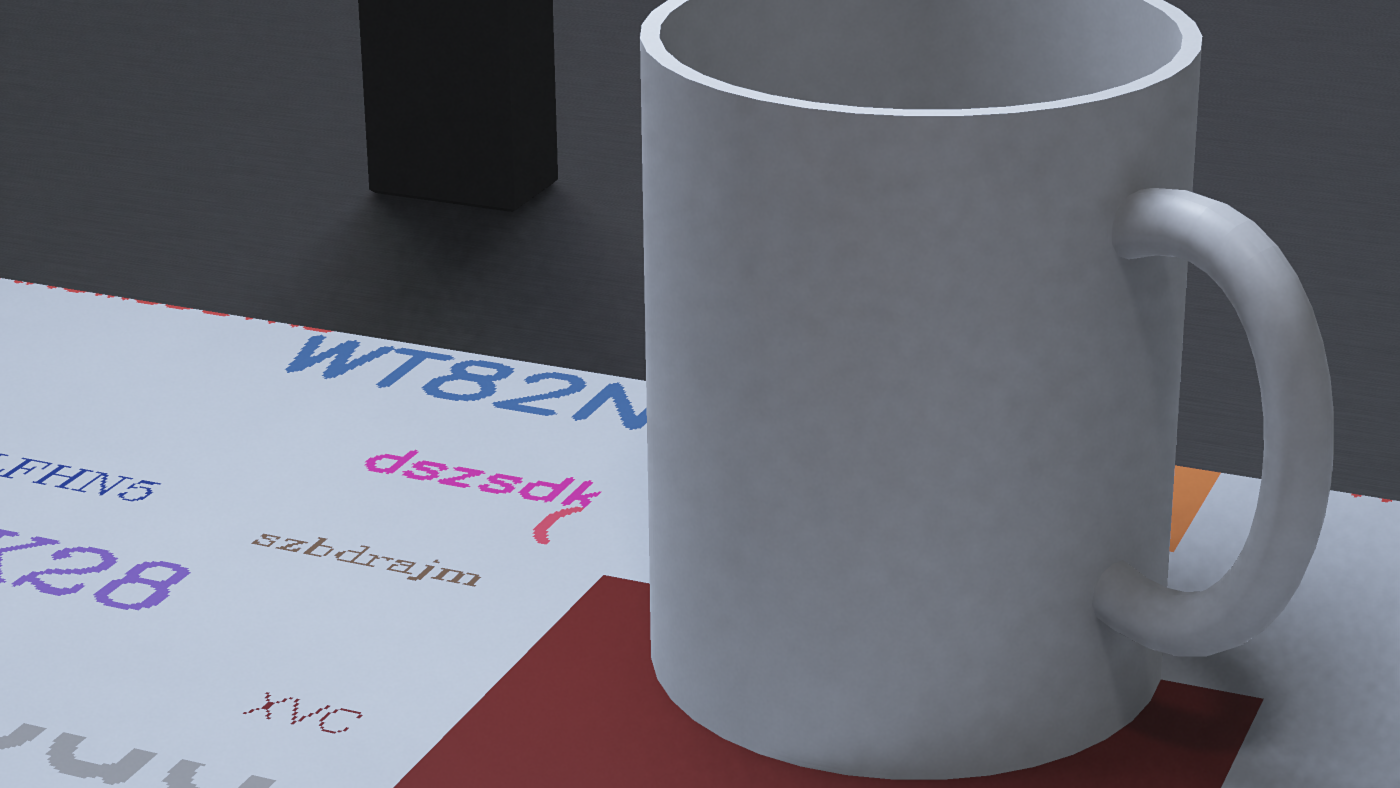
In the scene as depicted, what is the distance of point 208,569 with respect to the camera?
514 mm

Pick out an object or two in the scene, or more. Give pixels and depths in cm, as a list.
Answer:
- mug (942, 376): 41.7 cm

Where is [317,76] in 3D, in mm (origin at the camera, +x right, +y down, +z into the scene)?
(-391, -324, 2889)

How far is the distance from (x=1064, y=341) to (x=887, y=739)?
0.230 ft

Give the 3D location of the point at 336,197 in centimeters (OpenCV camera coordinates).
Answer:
(-32.7, -17.7, 254.8)

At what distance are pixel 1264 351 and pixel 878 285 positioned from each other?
56mm

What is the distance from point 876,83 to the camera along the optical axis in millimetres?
487

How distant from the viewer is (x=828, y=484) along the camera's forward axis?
16.83 inches

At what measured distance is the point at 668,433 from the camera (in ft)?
1.474

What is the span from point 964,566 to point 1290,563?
4.9 cm

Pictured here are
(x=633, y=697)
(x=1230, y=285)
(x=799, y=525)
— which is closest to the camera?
(x=1230, y=285)

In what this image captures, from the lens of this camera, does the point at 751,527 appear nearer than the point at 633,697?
Yes

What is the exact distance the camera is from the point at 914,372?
16.43 inches

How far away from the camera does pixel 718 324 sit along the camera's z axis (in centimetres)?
42.9

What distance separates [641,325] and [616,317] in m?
0.027

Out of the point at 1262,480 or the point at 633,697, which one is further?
the point at 633,697

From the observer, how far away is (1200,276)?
7.705ft

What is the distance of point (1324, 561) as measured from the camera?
20.20 inches
